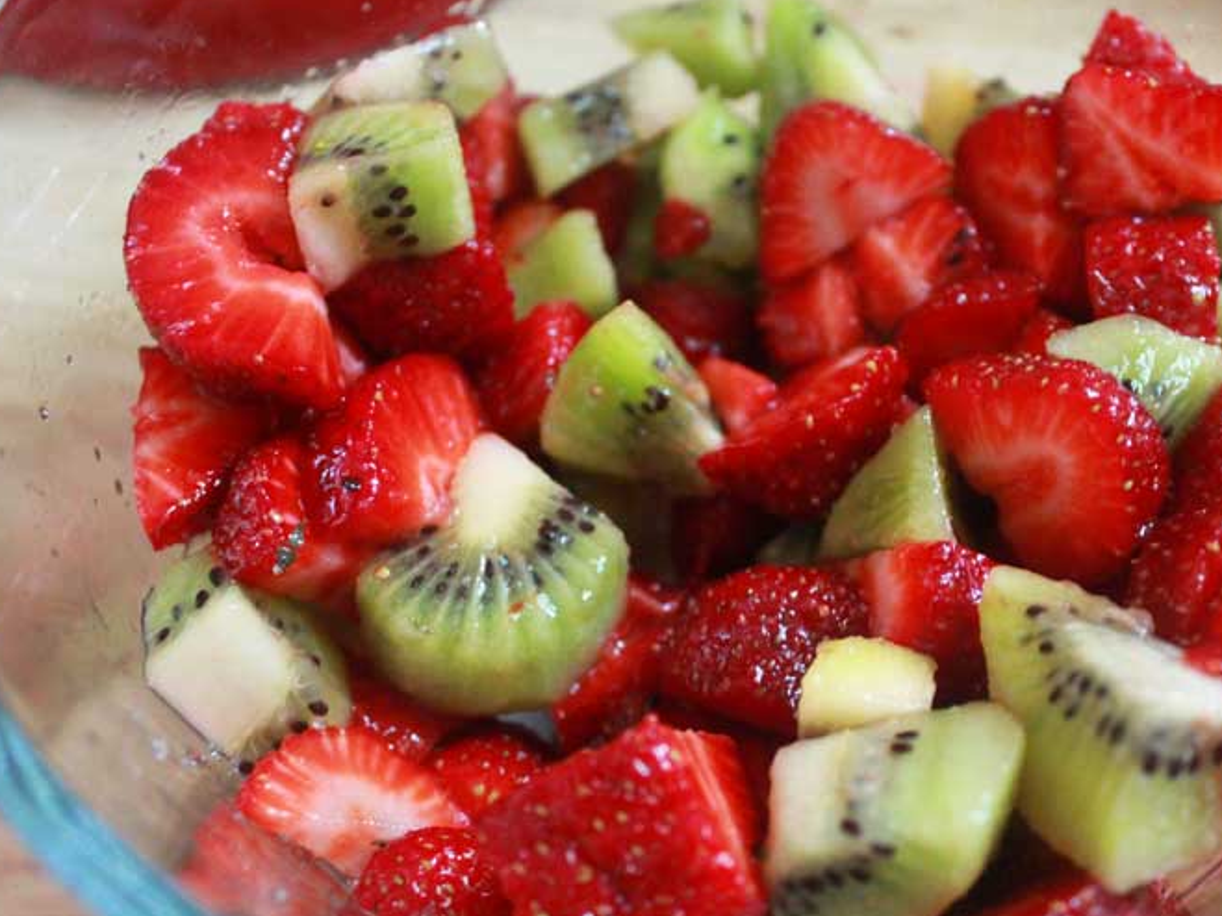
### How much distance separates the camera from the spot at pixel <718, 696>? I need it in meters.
0.269 m

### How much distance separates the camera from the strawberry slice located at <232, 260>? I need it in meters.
0.271 m

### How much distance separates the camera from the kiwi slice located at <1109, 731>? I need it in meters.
0.237 m

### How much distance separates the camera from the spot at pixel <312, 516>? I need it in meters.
0.271 m

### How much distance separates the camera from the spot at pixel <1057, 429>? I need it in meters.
0.265 m

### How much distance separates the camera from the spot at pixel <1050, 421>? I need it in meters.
0.266 m

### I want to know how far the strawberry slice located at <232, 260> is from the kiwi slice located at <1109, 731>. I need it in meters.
0.117 m

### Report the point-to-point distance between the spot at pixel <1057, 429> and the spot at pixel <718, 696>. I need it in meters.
0.051 m

